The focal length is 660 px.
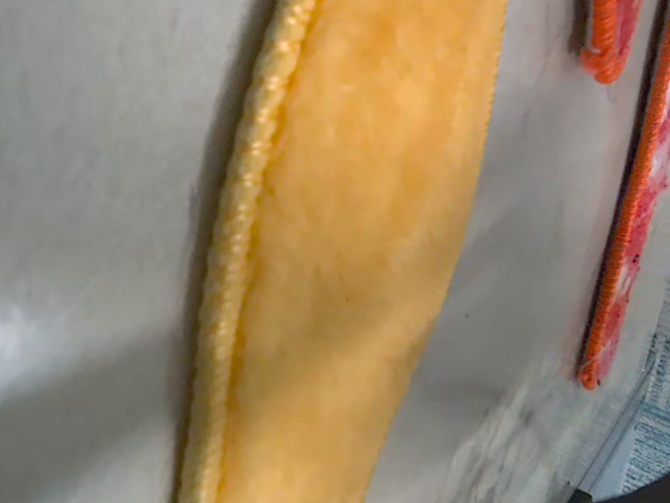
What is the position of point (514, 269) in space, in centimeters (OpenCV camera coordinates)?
(5.5, 0.5, 20.5)

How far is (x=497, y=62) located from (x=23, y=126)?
107mm

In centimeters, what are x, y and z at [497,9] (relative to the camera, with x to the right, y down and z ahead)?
(3.3, -4.7, 13.3)

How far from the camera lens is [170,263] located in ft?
0.29

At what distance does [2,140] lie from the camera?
66mm

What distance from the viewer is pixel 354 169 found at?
11.0 cm

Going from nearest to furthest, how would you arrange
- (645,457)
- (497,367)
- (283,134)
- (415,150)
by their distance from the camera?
1. (283,134)
2. (415,150)
3. (497,367)
4. (645,457)

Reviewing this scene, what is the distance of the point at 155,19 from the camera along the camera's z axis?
0.249 feet

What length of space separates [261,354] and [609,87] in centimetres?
18.4

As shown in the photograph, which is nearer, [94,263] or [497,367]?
[94,263]

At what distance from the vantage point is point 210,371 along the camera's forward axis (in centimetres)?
10.0

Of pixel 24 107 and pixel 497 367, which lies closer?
pixel 24 107

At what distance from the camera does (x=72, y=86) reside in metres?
0.07

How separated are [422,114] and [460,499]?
0.15m

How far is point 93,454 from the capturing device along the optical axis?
89 mm

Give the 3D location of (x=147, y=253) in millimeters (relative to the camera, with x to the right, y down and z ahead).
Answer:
(-25, 0, 86)

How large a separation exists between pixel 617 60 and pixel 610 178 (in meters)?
0.08

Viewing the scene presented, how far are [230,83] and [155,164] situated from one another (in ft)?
0.05

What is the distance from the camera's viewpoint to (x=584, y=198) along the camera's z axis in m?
0.25

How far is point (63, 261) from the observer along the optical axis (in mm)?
76

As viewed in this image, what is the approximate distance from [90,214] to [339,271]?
0.05m

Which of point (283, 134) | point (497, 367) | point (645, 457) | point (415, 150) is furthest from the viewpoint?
point (645, 457)

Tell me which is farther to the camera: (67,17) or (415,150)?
(415,150)
